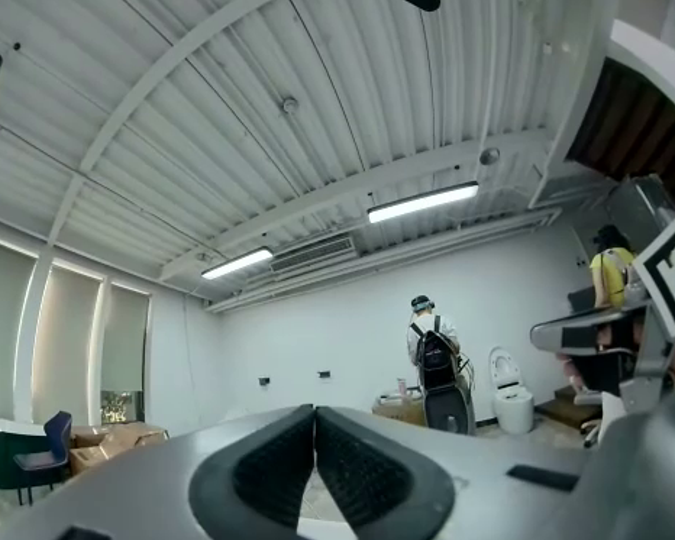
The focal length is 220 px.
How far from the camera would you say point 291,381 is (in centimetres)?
341.1

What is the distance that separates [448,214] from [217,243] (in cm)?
330.6

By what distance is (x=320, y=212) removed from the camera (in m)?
2.721

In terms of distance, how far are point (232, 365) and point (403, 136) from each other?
4652mm

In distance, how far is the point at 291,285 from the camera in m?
3.599

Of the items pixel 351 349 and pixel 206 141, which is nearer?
pixel 206 141

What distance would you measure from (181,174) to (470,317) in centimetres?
396.4

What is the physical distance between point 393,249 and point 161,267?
12.367 feet

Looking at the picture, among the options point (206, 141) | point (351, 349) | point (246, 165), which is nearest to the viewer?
point (206, 141)

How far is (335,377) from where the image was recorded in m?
3.228

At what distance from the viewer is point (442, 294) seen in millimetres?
3179

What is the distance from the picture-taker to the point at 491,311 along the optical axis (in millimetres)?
2850

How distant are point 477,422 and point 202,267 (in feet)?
15.715

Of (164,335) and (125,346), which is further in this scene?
(164,335)

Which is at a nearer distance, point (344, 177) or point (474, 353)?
point (344, 177)

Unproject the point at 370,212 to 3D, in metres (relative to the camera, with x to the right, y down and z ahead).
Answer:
(0.345, -0.612, 2.305)

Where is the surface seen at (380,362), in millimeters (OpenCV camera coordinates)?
(668, 1387, 3114)

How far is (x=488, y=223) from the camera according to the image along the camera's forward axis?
2.898 m

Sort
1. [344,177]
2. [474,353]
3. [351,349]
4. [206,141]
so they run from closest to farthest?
[206,141] → [344,177] → [474,353] → [351,349]

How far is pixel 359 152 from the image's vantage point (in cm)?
202.6

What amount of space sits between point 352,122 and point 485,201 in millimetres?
2367

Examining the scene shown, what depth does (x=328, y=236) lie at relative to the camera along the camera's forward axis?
2.853m

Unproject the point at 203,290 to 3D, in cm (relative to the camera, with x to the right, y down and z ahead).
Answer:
(-264.5, 35.8, 384.9)
